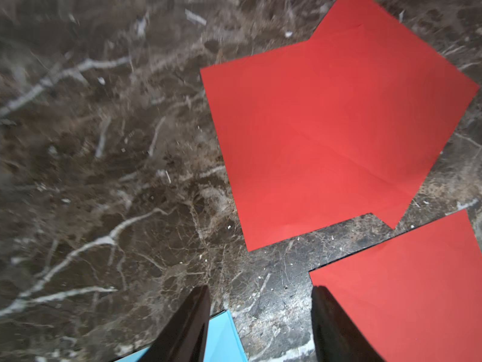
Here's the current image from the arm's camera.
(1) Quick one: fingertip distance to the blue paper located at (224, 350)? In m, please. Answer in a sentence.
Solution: From the fingertips, the distance to the blue paper located at (224, 350) comes to 0.155 meters.
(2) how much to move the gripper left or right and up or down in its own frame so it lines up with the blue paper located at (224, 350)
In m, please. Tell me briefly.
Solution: You'd move 0.035 meters left and 0.143 meters down.
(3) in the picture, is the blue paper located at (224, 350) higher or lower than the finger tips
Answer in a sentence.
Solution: The blue paper located at (224, 350) is lower in the picture.
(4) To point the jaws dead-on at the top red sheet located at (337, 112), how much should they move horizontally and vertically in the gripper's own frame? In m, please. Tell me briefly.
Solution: Move 0.085 meters right and 0.051 meters up.
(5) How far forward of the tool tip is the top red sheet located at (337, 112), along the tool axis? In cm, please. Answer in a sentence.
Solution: Moving straight along its axis, the tool tip reaches the level of the top red sheet located at (337, 112) after 16.8 centimeters.
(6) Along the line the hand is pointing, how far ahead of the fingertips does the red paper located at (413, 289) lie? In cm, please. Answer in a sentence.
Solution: Looking down the gripper's axis, the fingertips are behind the red paper located at (413, 289) by 8.1 centimeters.
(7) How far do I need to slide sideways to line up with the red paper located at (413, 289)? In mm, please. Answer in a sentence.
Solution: Laterally, the red paper located at (413, 289) lies away from the gripper tips by 164 millimeters right.
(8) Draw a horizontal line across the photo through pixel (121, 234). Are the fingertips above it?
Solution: No.
